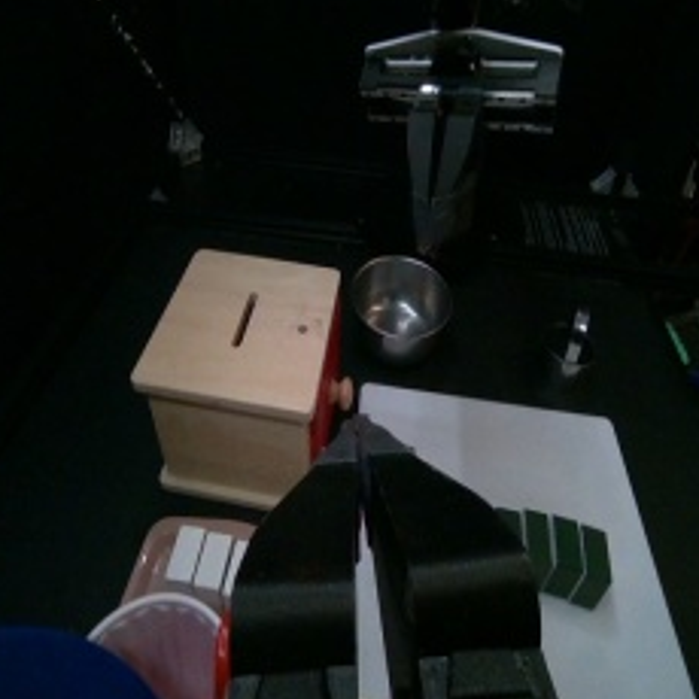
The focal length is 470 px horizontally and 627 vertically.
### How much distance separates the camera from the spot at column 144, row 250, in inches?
Looks like 26.9 in.

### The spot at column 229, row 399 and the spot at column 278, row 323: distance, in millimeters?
Best guess: 79 mm.

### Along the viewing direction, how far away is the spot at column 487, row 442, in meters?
Somewhere near 0.498 m.

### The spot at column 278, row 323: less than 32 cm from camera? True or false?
false

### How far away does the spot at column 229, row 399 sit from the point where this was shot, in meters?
Somewhere near 0.375 m.

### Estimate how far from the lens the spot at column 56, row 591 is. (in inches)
15.0 in from the camera.

